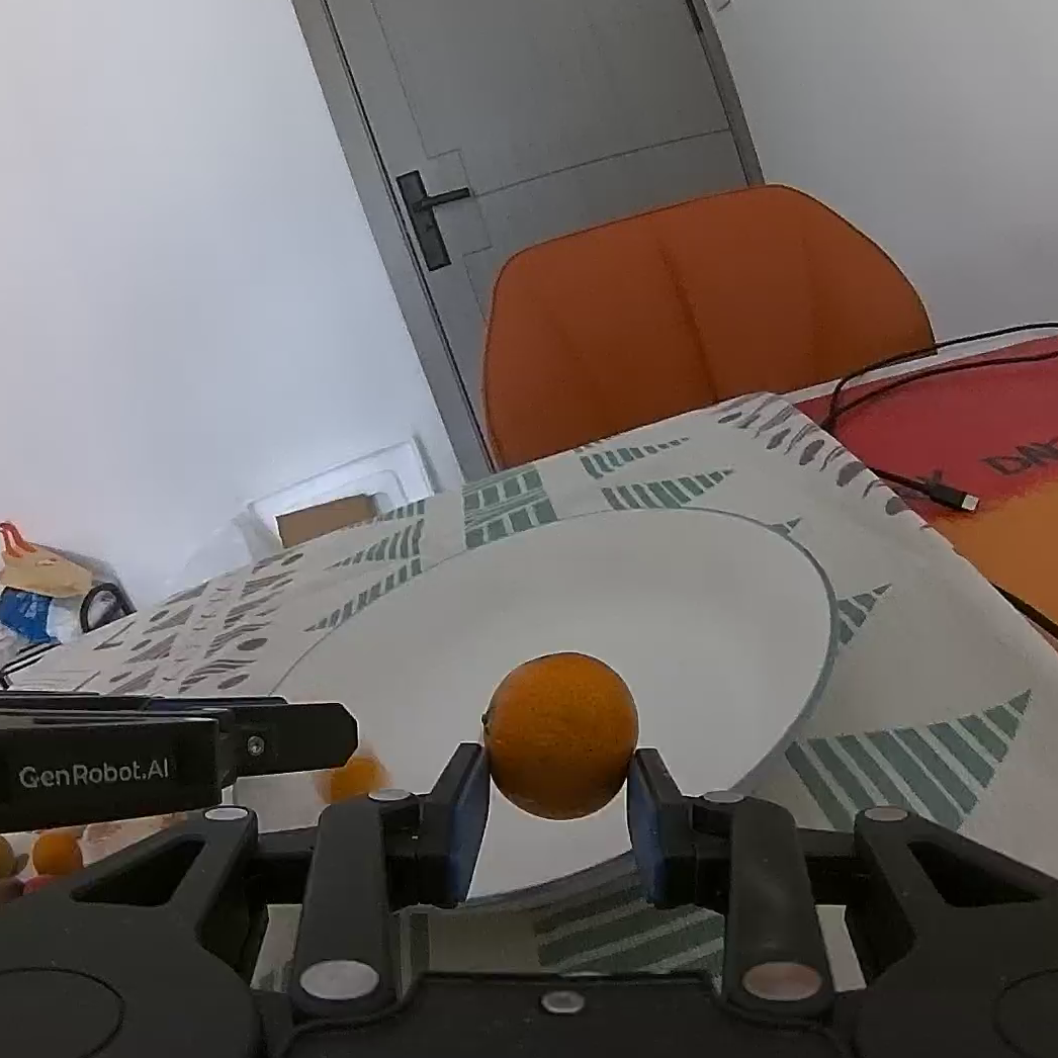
The distance from the camera to the round orange seen at [560, 724] comes out to 13.2 cm.
The distance from the camera to the smaller orange fruit seen at [55, 852] comes out to 25.8 cm.
The distance from the camera to the white plate comes out to 26.7 cm.
The round orange seen at [560, 724] is approximately 2.8 cm in width.
